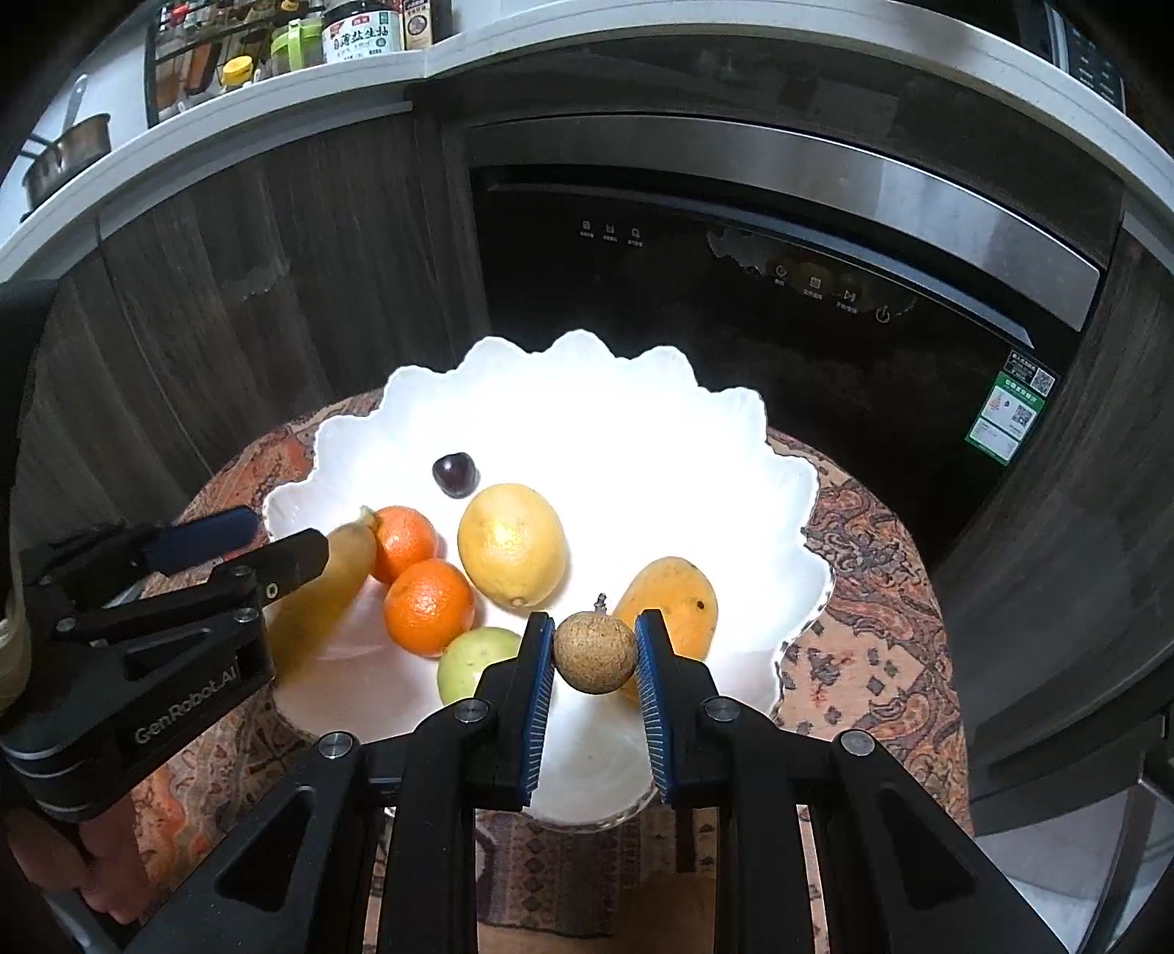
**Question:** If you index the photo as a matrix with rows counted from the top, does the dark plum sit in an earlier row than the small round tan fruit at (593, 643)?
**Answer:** yes

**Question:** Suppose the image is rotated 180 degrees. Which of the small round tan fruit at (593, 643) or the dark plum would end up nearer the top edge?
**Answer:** the small round tan fruit

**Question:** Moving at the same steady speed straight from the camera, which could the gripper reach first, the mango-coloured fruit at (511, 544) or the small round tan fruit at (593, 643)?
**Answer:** the small round tan fruit

